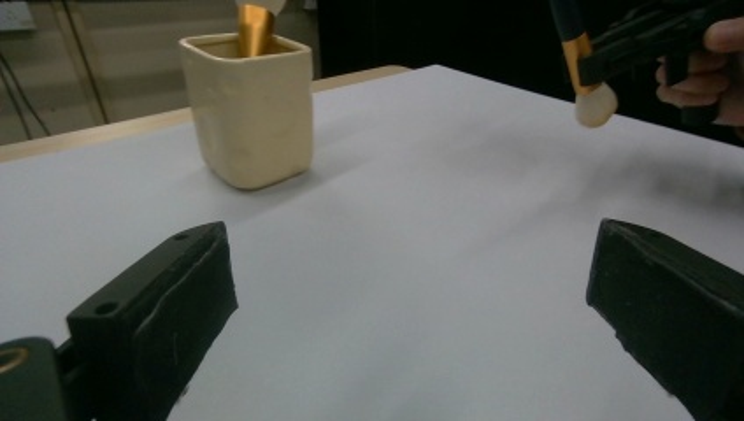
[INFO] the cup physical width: 10cm
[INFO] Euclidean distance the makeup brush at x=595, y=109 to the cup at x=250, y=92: 27cm
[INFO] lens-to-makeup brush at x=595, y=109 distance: 30cm
